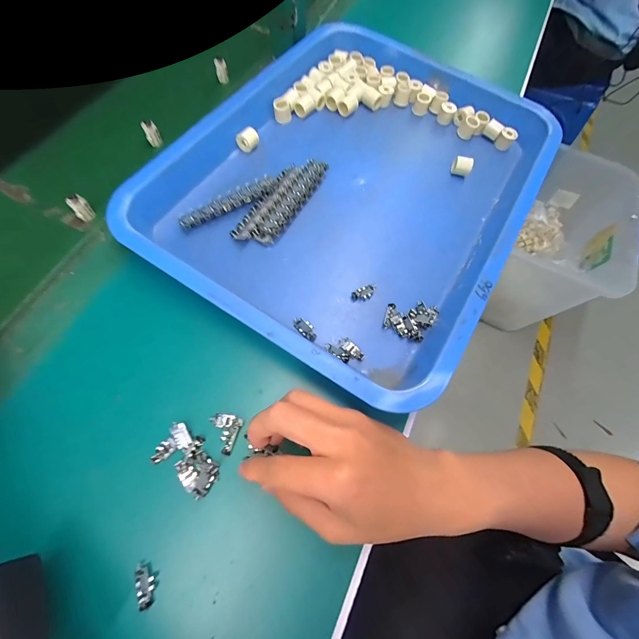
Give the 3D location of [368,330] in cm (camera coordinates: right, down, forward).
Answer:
(4.7, 1.0, 30.0)

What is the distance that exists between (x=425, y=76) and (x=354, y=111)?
4.56 inches

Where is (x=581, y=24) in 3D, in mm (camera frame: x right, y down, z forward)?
(715, -805, 863)

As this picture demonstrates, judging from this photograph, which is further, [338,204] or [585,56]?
[585,56]

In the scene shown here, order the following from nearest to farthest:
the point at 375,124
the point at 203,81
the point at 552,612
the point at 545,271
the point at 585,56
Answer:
1. the point at 552,612
2. the point at 375,124
3. the point at 203,81
4. the point at 545,271
5. the point at 585,56

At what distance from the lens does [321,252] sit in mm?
327

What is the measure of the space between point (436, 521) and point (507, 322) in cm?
102.1

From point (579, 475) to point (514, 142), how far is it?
389mm

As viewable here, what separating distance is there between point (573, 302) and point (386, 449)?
86.2cm

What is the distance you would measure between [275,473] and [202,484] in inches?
2.74

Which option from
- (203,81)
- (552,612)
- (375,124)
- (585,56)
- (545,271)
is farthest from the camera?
(585,56)

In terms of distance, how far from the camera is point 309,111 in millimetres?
395

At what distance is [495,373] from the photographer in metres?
1.081

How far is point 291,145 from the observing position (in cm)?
38.5

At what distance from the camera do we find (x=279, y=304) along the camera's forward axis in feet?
0.989

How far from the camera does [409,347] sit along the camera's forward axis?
0.976 ft

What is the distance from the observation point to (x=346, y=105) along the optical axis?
397 mm

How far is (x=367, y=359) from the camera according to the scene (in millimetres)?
289

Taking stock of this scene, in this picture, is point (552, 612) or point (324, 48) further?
point (324, 48)

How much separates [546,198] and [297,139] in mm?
1135

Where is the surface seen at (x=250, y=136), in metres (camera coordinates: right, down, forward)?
(-0.079, -0.211, 0.364)

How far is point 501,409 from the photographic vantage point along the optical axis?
3.419 feet
